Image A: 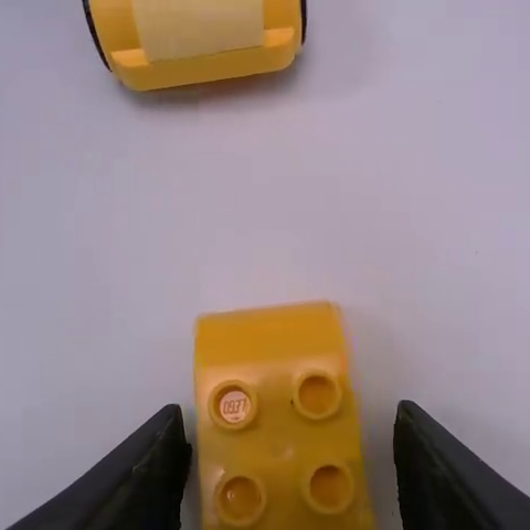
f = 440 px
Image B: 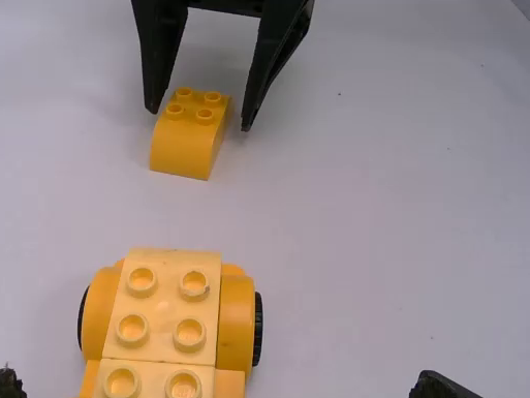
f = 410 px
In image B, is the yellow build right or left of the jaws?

Left

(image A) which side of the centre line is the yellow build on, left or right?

Left

